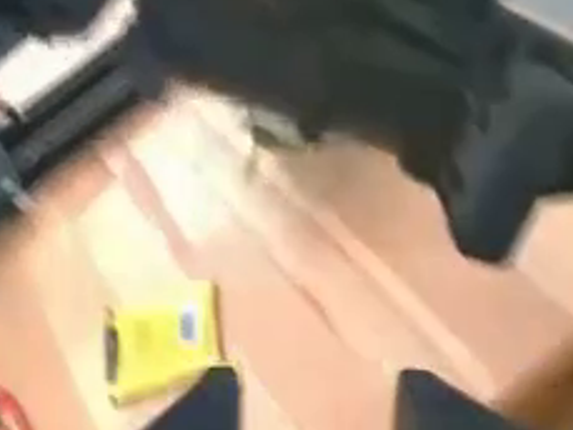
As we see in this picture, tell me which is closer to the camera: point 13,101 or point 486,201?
point 486,201

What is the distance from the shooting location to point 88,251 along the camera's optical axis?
55.9 cm

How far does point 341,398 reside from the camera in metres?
0.415

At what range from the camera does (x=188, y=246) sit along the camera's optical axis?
1.724 ft

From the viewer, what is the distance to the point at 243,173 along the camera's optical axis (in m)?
0.548

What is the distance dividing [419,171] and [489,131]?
66mm

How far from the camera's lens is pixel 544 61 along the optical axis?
0.317 meters

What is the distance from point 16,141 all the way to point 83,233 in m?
0.129

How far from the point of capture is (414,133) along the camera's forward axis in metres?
0.303

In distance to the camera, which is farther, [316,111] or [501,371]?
[501,371]

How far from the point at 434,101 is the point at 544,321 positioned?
0.517 ft

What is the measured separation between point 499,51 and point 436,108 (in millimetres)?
31

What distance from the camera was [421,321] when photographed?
0.427m

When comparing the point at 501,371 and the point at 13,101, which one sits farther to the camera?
the point at 13,101

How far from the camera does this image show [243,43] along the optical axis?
29.1 centimetres

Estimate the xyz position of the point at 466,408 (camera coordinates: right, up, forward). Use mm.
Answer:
(21, -23, 96)

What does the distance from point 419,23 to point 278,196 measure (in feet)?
0.793

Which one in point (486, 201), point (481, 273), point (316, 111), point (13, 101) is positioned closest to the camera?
point (486, 201)

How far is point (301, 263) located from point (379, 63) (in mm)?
207

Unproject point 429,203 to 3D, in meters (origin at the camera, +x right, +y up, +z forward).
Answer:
(0.081, 0.006, 0.474)

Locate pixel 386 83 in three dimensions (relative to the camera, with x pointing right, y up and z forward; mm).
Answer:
(35, 46, 294)

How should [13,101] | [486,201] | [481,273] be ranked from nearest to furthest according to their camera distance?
[486,201] → [481,273] → [13,101]

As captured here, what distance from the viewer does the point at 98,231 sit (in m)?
0.568
